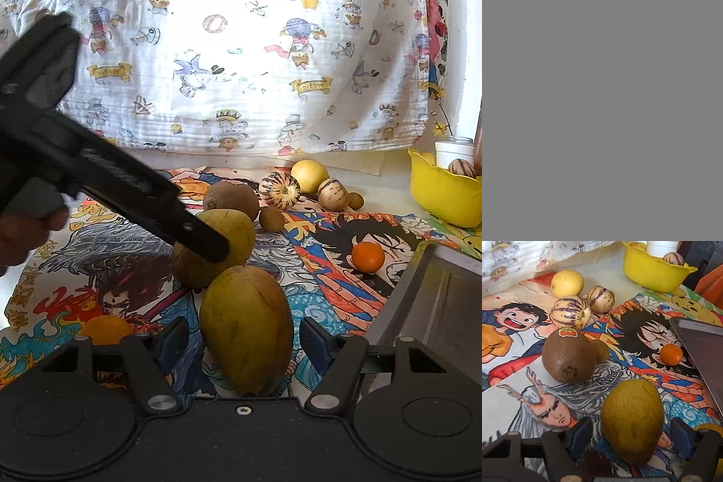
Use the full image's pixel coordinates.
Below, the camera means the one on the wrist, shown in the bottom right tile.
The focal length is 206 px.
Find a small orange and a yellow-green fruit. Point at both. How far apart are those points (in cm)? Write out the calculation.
Small orange: pixel (671, 354), depth ≈ 28.8 cm
Yellow-green fruit: pixel (632, 423), depth ≈ 14.7 cm
Offset across the image ≈ 8.3 cm
Depth offset = 28.8 − 14.7 = 14.1 cm
Distance = √(offset across the image² + depth offset²) = √(8.3² + 14.1²) = 16.4 cm
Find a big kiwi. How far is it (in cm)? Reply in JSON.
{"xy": [567, 355], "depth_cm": 17.9}
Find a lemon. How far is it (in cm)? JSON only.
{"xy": [567, 284], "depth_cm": 31.0}
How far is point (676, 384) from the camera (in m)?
0.27
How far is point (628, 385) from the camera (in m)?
0.17
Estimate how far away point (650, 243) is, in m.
0.45
